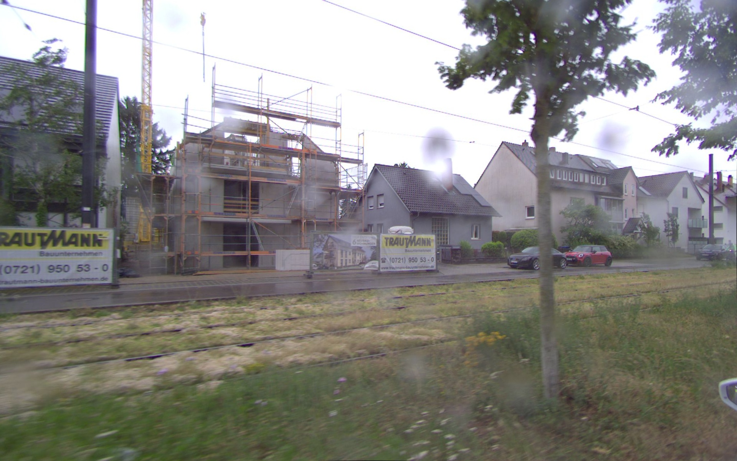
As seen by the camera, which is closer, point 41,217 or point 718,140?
point 718,140

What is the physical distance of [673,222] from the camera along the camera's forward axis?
5152 centimetres

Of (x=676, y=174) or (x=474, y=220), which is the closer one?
(x=474, y=220)

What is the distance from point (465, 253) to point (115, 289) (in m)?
21.2

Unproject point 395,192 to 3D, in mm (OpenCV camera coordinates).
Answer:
(1964, -3216, 31150)

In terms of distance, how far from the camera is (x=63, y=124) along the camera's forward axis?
15406mm

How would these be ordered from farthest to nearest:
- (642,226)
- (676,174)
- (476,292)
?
1. (676,174)
2. (642,226)
3. (476,292)

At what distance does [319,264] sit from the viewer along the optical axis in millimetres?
16697

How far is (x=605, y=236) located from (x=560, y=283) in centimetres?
2711

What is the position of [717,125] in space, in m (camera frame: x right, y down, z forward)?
(5.14, -1.54, 5.61)

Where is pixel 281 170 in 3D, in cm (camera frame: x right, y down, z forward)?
(-544, -368, 2295)

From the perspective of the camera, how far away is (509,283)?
13.6 m

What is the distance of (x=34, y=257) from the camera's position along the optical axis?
11.7 metres

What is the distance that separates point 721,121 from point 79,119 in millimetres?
21177

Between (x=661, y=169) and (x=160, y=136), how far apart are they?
72877 mm

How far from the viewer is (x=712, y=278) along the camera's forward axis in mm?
15354

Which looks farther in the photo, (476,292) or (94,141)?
(94,141)

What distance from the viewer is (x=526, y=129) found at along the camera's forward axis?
3.07 meters

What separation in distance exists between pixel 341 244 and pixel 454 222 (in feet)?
54.7

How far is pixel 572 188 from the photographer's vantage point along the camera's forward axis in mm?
39766

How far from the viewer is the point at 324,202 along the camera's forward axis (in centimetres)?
2601

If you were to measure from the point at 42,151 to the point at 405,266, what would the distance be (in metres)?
16.3

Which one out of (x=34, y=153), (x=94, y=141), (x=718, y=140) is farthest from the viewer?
(x=94, y=141)
